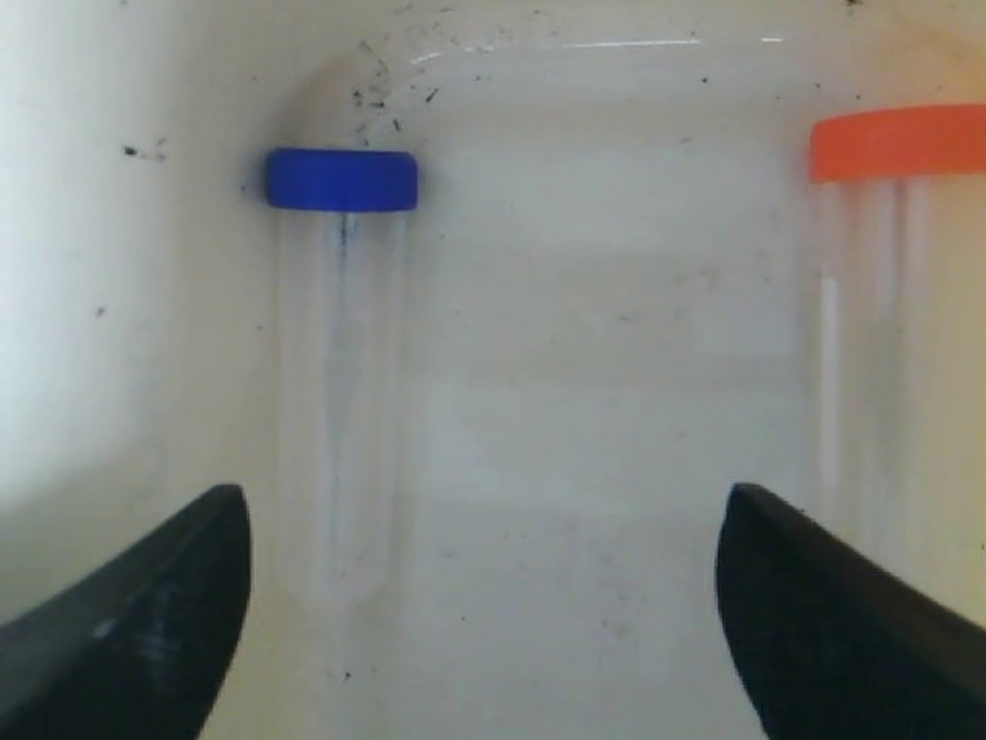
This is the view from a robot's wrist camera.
Seen from the camera, which direction should I sweep my arm to get from the blue cap seen at column 344, row 181 over to the orange-red cap seen at column 929, row 139: left or right?
Answer:
right
In the picture, if the blue cap seen at column 344, row 181 slid a little to the right, would the sideways gap between the blue cap seen at column 344, row 181 and the orange-red cap seen at column 929, row 139 widen?
Answer:
no
